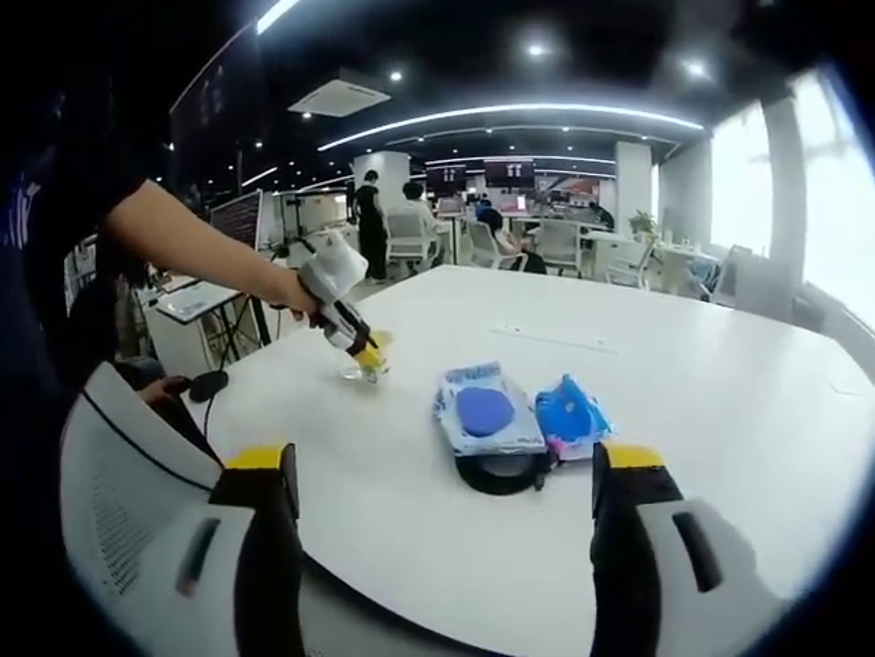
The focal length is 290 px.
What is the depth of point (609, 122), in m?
3.48
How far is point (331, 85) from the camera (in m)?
2.06
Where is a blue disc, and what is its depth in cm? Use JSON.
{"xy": [484, 409], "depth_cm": 37.6}
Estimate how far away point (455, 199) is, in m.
3.65
